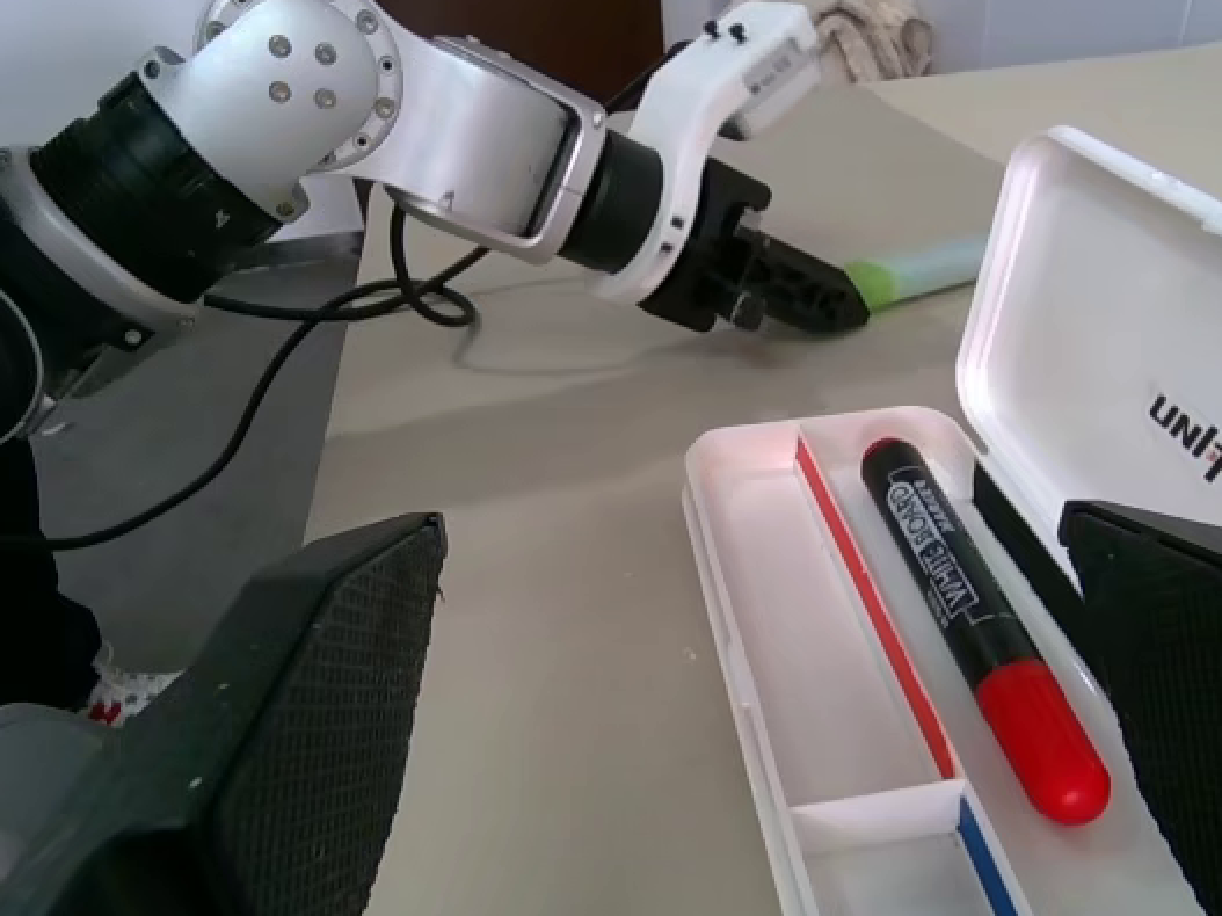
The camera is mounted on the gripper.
<question>Quick one: depth of the red marker at (1058, 768), in inches? Tell me briefly.</question>
<answer>Its depth is about 7.6 inches.</answer>
<question>How far should the jaws open to grab the red marker at (1058, 768), in inches? Tell me briefly.</question>
<answer>I'd put it at 0.7 inches.</answer>
